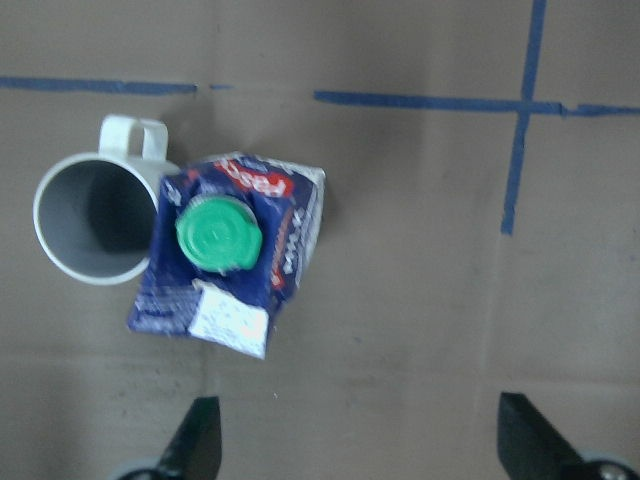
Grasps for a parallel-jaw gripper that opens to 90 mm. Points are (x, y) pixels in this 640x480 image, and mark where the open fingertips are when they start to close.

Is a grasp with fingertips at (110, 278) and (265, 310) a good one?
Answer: No

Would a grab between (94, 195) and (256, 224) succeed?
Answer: No

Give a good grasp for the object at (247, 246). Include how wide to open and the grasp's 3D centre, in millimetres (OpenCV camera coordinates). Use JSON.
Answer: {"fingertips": [[149, 233], [311, 257]], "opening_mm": 90, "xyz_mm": [-53, 5, 256]}

